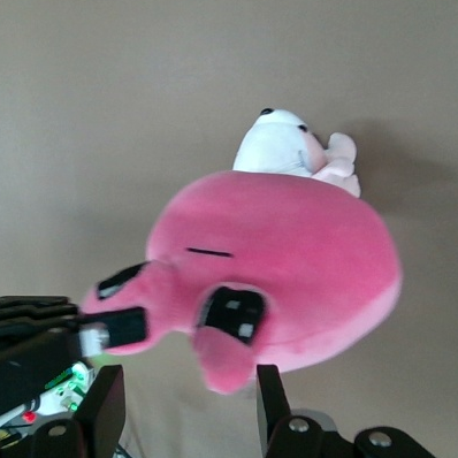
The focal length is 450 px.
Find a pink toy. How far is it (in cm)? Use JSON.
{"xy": [275, 268], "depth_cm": 23.2}
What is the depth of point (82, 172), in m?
0.89
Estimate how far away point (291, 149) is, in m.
0.46
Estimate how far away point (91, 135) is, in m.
0.85
